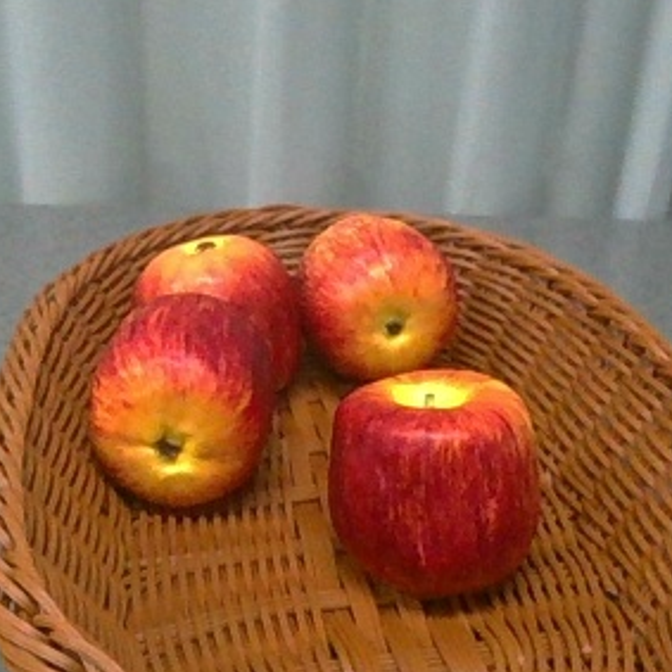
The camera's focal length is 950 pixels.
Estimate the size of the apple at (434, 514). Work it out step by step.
True span ≈ 7.2 cm
Endpoints: (434, 369), (434, 597)
Apparent span = 597 - 369 = 228 px
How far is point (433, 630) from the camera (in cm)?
29.0
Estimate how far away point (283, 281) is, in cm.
38.8
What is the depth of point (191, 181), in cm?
70.1
